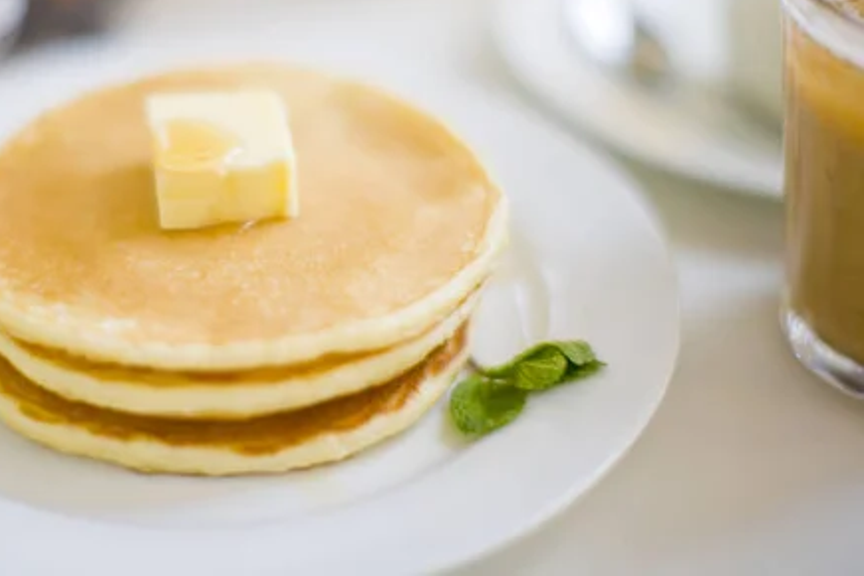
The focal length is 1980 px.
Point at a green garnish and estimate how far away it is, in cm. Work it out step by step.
Location: (517, 384)
Opposite edges: (451, 418), (590, 346)
Apparent span = √((590 - 451)² + (418 - 346)²) = 157 px
Actual span ≈ 3.4 cm
Distance from the camera = focal length × actual span / apparent span = 1980 × 3.4 / 157 = 42.9 cm
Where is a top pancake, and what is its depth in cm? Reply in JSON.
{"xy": [233, 277], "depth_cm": 43.5}
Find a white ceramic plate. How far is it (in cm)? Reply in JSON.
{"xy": [624, 100], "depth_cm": 54.2}
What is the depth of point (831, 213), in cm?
44.1
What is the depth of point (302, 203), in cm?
45.4
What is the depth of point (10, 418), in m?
0.437
